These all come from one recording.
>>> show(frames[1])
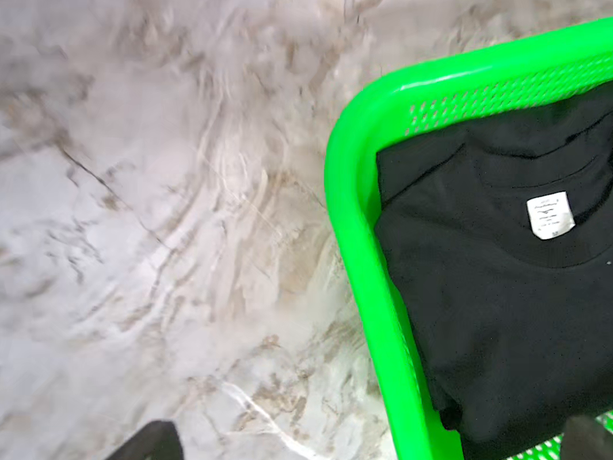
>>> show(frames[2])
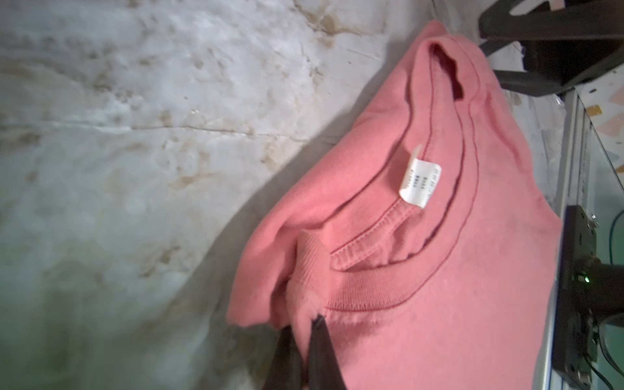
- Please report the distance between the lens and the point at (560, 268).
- 25.1 cm
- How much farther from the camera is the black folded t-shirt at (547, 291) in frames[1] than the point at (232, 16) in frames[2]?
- 14.2 cm
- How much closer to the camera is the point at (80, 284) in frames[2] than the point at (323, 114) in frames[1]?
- 23.9 cm
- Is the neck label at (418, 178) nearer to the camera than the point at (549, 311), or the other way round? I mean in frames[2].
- the neck label at (418, 178)
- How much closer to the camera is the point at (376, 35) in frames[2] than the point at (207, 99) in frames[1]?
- 16.6 cm
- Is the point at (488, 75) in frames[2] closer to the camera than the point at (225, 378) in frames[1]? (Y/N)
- Y
